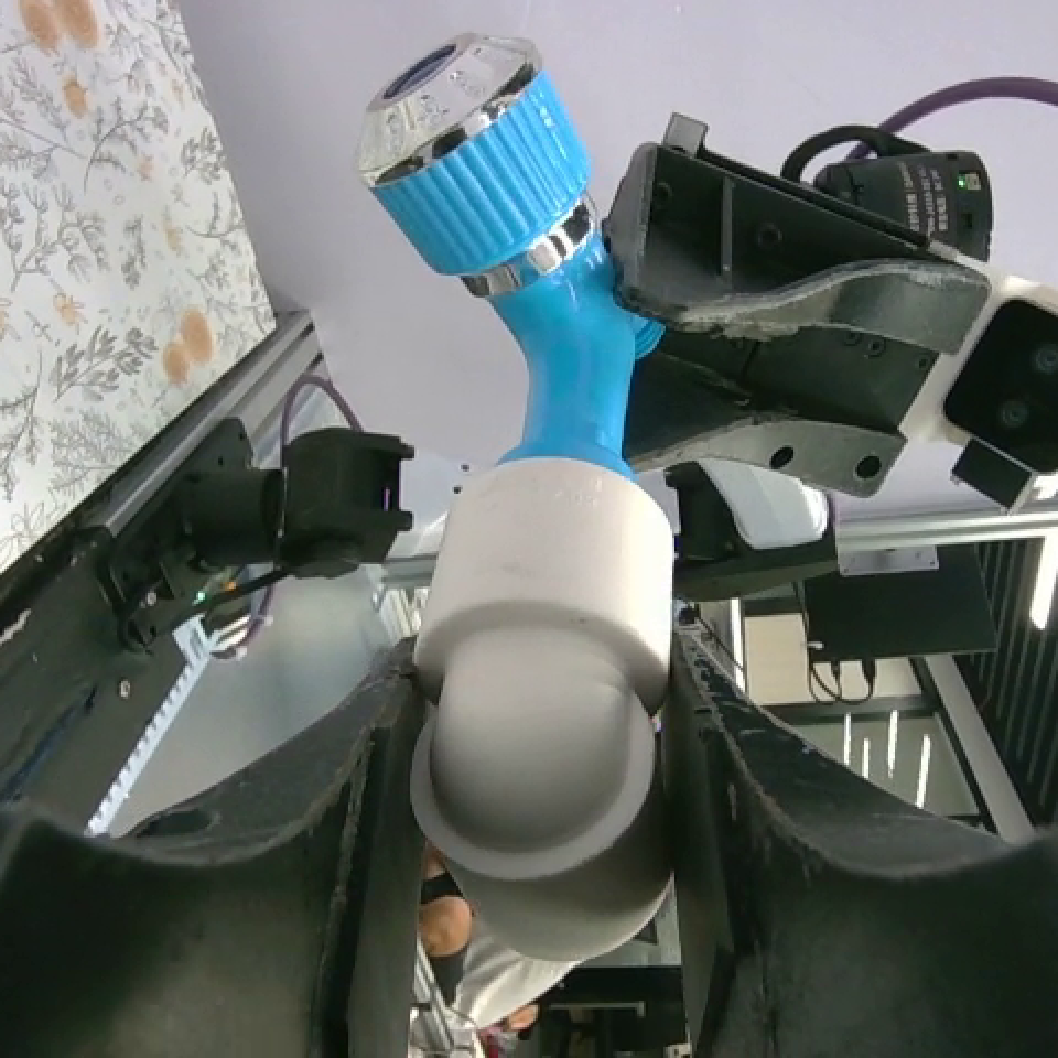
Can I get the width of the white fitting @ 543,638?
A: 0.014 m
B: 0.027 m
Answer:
B: 0.027 m
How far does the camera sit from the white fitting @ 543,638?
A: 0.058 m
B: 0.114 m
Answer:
B: 0.114 m
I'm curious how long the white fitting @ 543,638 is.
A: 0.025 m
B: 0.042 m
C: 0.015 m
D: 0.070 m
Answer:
D: 0.070 m
